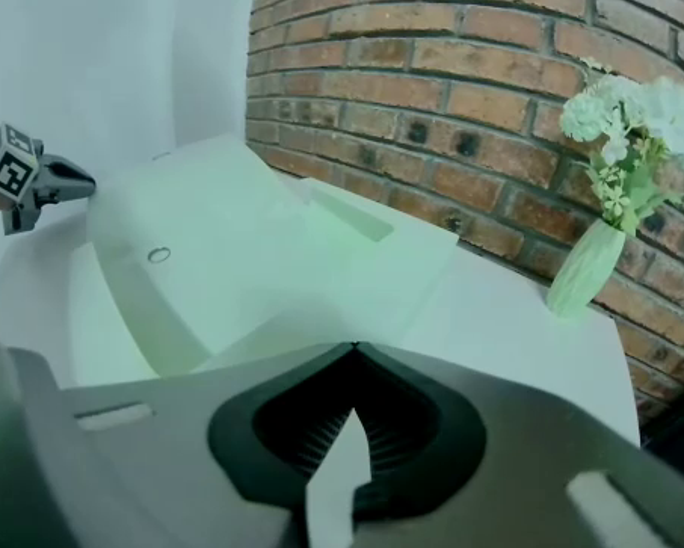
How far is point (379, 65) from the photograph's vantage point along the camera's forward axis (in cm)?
26.4

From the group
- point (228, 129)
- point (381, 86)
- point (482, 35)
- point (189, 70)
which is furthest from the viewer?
point (228, 129)

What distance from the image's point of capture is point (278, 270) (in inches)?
9.89

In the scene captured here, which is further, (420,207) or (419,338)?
(420,207)

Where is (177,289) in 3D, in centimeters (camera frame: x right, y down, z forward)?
(-17.2, 2.1, 21.5)

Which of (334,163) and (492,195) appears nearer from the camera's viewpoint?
(492,195)

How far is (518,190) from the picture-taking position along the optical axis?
24.2 centimetres

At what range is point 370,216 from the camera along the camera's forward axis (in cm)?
26.3

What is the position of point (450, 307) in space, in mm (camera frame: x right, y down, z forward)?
(119, 39, 239)

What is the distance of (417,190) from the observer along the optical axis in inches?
13.25

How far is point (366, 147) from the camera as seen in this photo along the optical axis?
0.35 metres

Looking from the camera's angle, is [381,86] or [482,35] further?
[381,86]

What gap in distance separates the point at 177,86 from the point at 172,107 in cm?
5.3

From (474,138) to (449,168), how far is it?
5.7 cm

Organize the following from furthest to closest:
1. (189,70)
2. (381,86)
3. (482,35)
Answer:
(189,70)
(381,86)
(482,35)

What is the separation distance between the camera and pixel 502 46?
0.16 m

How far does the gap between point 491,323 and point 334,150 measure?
387 millimetres

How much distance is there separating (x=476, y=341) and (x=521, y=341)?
0.05m

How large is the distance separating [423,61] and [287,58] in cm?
31.3

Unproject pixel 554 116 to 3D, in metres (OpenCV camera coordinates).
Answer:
(0.259, -0.178, 0.167)

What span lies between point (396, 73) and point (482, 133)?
0.16 m

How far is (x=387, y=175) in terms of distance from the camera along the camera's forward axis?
0.36 metres

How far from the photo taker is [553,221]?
9.02 inches
